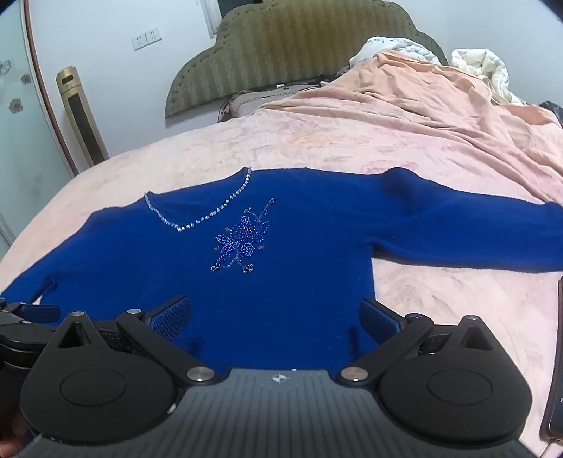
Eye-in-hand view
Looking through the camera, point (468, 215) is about 20.8 centimeters away.
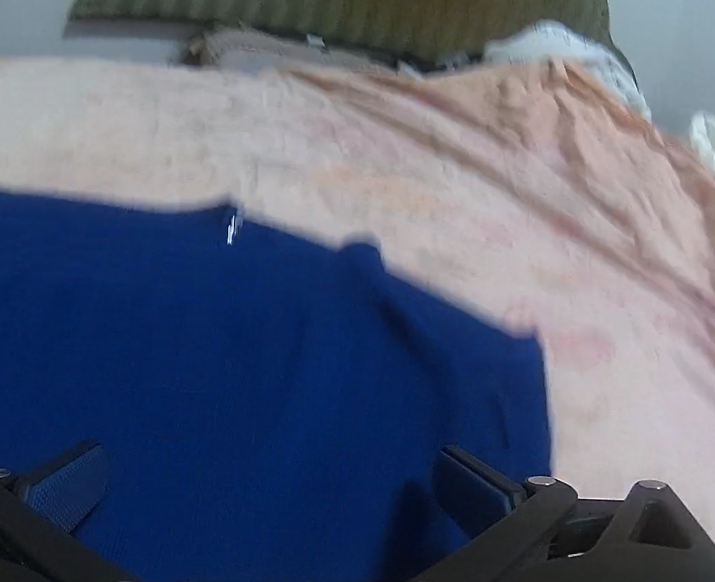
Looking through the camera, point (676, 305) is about 35.7 centimeters away.
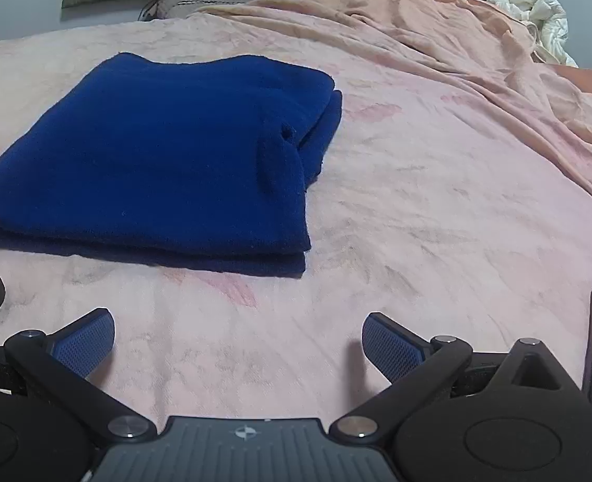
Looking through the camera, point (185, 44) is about 50.2 centimeters away.
